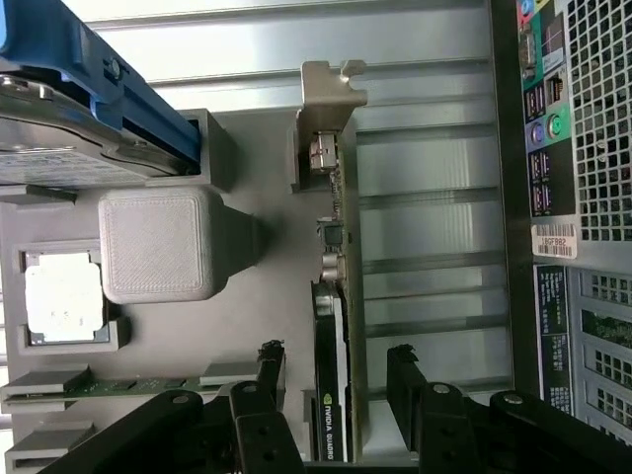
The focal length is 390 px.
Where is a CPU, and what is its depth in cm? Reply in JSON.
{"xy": [62, 297], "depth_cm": 21.7}
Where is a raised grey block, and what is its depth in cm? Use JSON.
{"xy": [157, 242], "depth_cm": 9.3}
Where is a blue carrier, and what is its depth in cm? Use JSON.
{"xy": [118, 90], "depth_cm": 11.2}
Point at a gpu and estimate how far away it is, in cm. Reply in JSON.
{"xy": [330, 316], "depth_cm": 16.0}
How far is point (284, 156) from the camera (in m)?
0.235
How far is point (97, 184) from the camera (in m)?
0.209
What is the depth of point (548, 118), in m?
0.198
